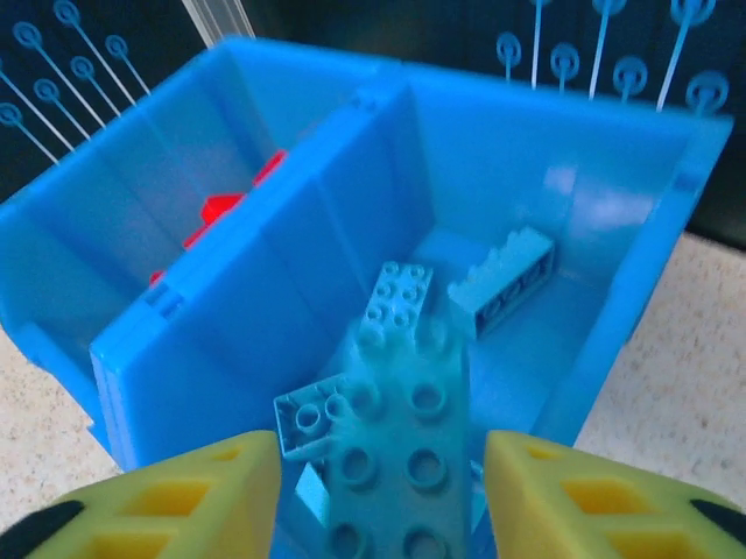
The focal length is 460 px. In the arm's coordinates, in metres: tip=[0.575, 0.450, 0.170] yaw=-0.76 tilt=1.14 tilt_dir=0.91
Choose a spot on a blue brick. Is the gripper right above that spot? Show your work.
Blue brick: at (398, 465)
Where the gripper would land: (390, 467)
Gap right in the image ≈ 0.001 m
Gap up in the image ≈ 0.000 m
Image right, in the arm's axes = (cos(yaw), sin(yaw)) = (cos(-0.76), sin(-0.76)) = (0.725, -0.689)
Image up, in the arm's axes = (-sin(yaw), cos(yaw)) = (0.689, 0.725)
Move = gap right × image right + gap up × image up = 0.001 × (0.725, -0.689) + 0.000 × (0.689, 0.725) = (0.001, -0.001) m
New position = tip + move = (0.575, 0.450) + (0.001, -0.001) = (0.576, 0.449) m
Distance to move = √(0.001² + (-0.001)²) = 0.001 m
Lined up (within 0.02 m)? 0.001 < 0.02, so yes
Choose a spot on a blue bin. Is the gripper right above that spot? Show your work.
Blue bin: at (415, 163)
Where the gripper would land: (390, 467)
Gap right in the image ≈ 0.007 m
Gap up in the image ≈ 0.189 m
Image right, in the arm's axes = (cos(yaw), sin(yaw)) = (cos(-0.76), sin(-0.76)) = (0.725, -0.689)
Image up, in the arm's axes = (-sin(yaw), cos(yaw)) = (0.689, 0.725)
Move = gap right × image right + gap up × image up = 0.007 × (0.725, -0.689) + 0.189 × (0.689, 0.725) = (0.135, 0.132) m
New position = tip + move = (0.575, 0.450) + (0.135, 0.132) = (0.710, 0.582) m
Distance to move = √(0.135² + 0.132²) = 0.189 m
Lined up (within 0.02 m)? 0.189 ≥ 0.02, so no
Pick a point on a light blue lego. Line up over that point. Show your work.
Light blue lego: at (495, 285)
Where the gripper would land: (390, 467)
Gap right in the image ≈ 0.041 m
Gap up in the image ≈ 0.119 m
Image right, in the arm's axes = (cos(yaw), sin(yaw)) = (cos(-0.76), sin(-0.76)) = (0.725, -0.689)
Image up, in the arm's axes = (-sin(yaw), cos(yaw)) = (0.689, 0.725)
Move = gap right × image right + gap up × image up = 0.041 × (0.725, -0.689) + 0.119 × (0.689, 0.725) = (0.112, 0.058) m
New position = tip + move = (0.575, 0.450) + (0.112, 0.058) = (0.687, 0.508) m
Distance to move = √(0.112² + 0.058²) = 0.126 m
Already lined up (within 0.02 m)? 0.126 ≥ 0.02, so no
